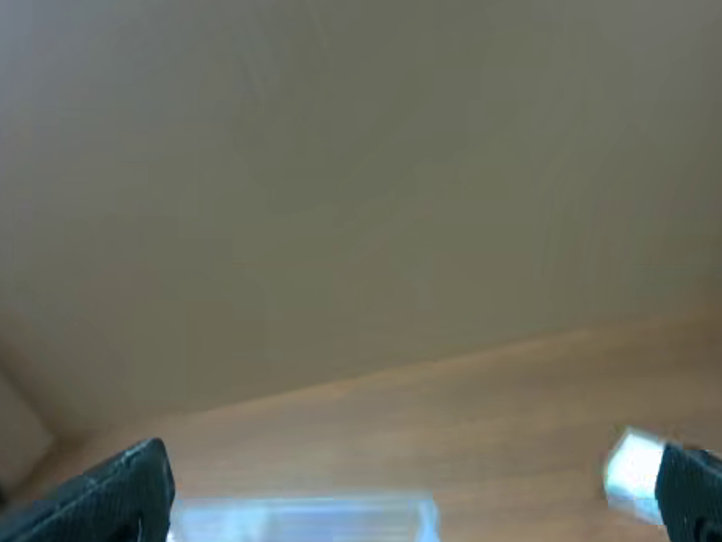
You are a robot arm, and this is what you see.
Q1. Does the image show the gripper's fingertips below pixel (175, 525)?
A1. no

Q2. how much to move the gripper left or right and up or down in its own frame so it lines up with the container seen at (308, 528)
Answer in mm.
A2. left 102 mm, down 297 mm

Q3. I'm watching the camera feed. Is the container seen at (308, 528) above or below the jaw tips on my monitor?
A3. below

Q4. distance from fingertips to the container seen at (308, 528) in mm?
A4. 388 mm

